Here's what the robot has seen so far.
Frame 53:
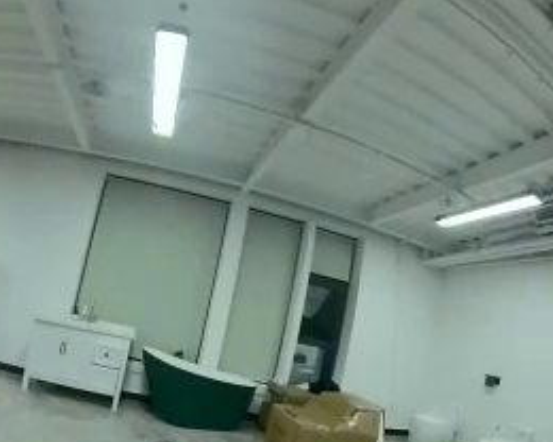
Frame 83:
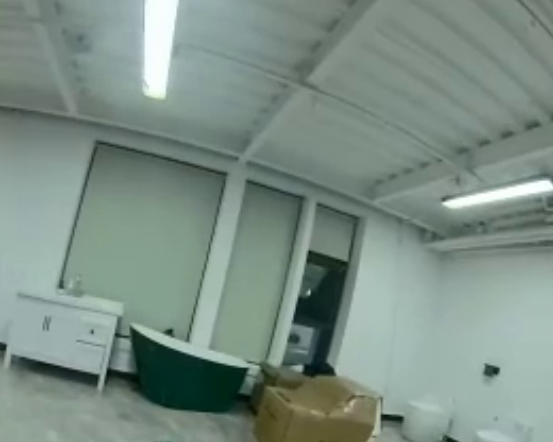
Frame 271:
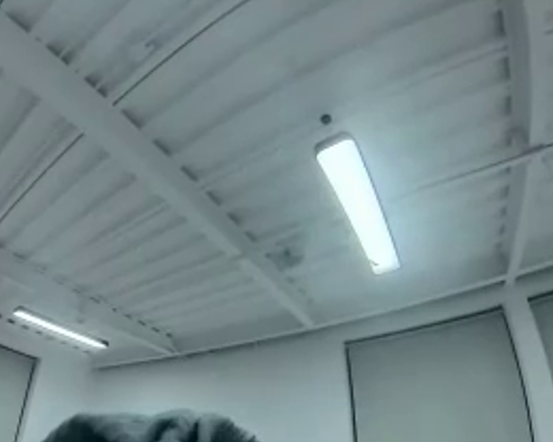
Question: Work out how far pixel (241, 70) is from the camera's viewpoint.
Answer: Close to 1.49 m.

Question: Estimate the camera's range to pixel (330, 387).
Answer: Roughly 2.93 m from the viewpoint.

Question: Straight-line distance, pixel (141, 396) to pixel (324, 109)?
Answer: The distance is about 4.13 m.

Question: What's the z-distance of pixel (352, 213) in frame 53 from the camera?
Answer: I'd estimate 4.23 m.

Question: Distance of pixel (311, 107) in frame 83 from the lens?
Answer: The camera is 2.86 m from pixel (311, 107) in frame 83.

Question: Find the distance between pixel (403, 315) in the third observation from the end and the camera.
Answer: Estimated at 4.43 m.

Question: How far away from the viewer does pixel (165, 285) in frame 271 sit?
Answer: It's about 2.82 m away.

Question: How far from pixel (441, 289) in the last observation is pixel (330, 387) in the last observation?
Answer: Close to 1.36 m.

